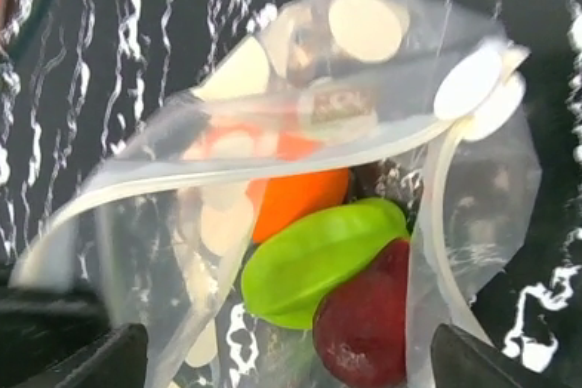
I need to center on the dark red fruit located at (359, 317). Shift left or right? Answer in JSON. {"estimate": "right"}
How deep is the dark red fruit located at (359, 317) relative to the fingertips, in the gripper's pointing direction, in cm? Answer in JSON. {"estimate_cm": 5.8}
